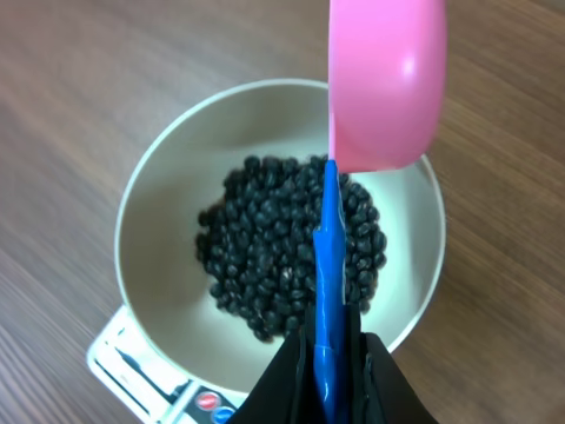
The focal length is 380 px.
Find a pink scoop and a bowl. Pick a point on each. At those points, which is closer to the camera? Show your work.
Pink scoop: pixel (387, 33), depth ≈ 11.0 cm
Bowl: pixel (264, 118), depth ≈ 24.2 cm
Compare the depths: 11.0 < 24.2
Answer: pink scoop
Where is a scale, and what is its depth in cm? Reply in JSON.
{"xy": [165, 398], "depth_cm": 24.9}
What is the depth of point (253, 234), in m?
0.238
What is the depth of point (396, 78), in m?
0.113
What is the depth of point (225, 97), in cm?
22.0
